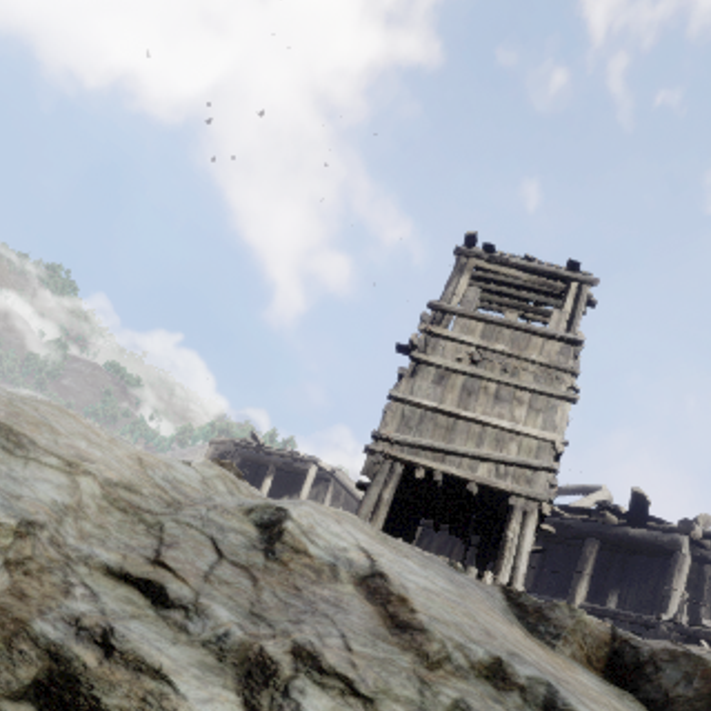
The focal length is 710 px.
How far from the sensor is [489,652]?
5.68m

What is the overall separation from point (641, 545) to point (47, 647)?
16988 mm

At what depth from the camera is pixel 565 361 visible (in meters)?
15.5

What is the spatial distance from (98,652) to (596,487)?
25.1 metres

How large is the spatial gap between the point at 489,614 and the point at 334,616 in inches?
85.6

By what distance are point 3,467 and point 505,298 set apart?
50.7 ft

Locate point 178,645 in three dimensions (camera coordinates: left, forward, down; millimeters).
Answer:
(1301, 4900, 2148)

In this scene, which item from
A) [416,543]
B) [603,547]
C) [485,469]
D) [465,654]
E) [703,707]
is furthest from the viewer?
[416,543]

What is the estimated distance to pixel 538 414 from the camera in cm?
1486

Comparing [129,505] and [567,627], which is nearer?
[129,505]

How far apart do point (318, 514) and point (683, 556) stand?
14105mm

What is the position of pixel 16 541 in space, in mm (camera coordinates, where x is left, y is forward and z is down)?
(2484, 4951, 1377)

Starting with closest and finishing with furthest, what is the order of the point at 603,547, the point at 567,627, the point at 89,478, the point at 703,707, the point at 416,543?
1. the point at 89,478
2. the point at 703,707
3. the point at 567,627
4. the point at 603,547
5. the point at 416,543

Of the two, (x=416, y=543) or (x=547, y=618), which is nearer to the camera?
(x=547, y=618)

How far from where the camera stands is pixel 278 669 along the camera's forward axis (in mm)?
4798

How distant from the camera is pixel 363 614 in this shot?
18.6ft

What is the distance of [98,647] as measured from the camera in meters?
4.55

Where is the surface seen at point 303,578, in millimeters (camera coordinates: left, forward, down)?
(467, 6065, 2014)

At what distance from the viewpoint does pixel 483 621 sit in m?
6.34

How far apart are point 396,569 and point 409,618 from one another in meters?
0.82

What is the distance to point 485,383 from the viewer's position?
1538 cm

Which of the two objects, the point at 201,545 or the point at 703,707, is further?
the point at 703,707

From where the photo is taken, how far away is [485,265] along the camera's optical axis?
17.6m
